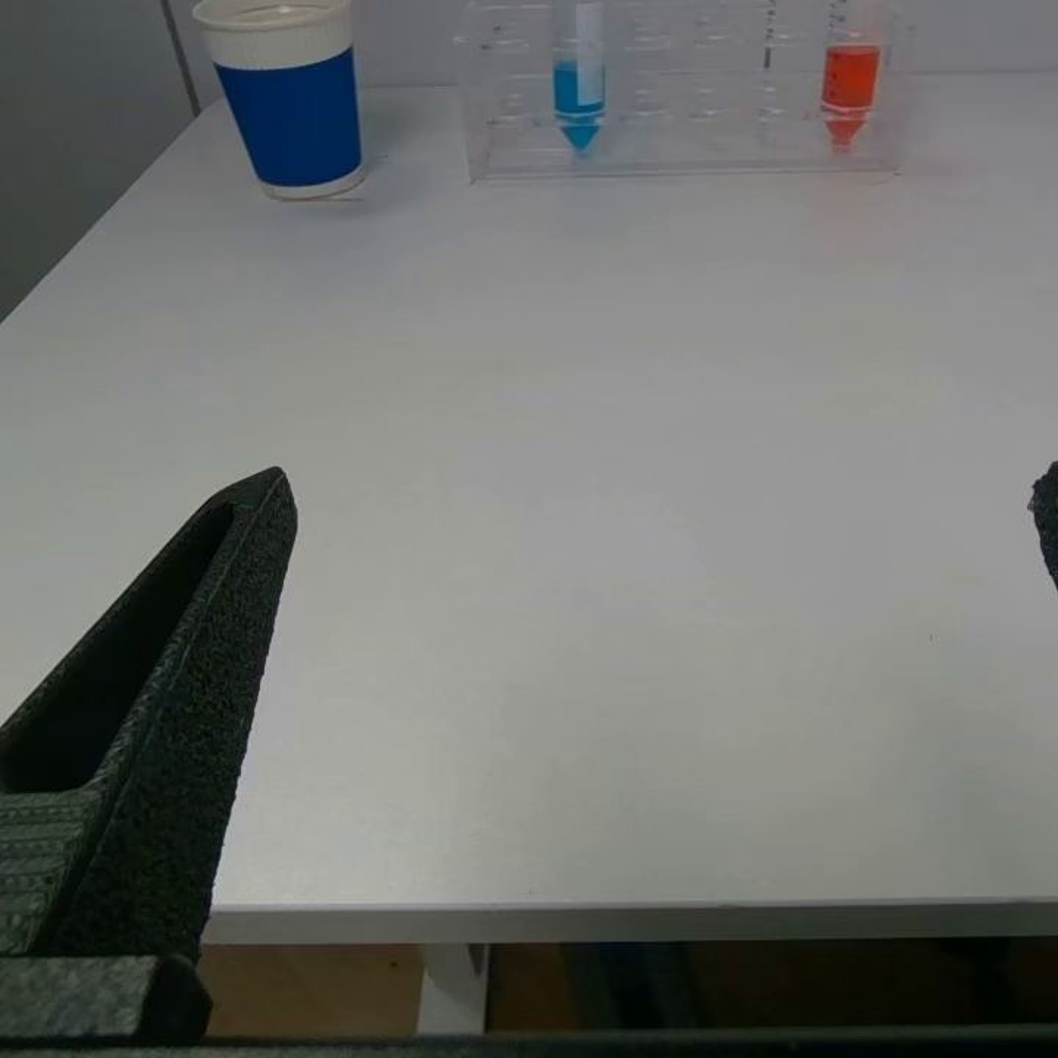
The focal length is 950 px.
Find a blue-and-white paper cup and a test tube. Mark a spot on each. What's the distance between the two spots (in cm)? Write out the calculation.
Blue-and-white paper cup: pixel (307, 141), depth ≈ 50.2 cm
Test tube: pixel (588, 68), depth ≈ 50.4 cm
Offset across the image ≈ 15.4 cm
Depth offset = 50.4 - 50.2 = 0.2 cm
Distance = sqrt(offset across the image^2 + depth offset^2) = sqrt(15.4^2 + 0.2^2) = 15.4 cm
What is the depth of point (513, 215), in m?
0.49
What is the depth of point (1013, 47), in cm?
64.7
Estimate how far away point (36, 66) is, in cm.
68.7
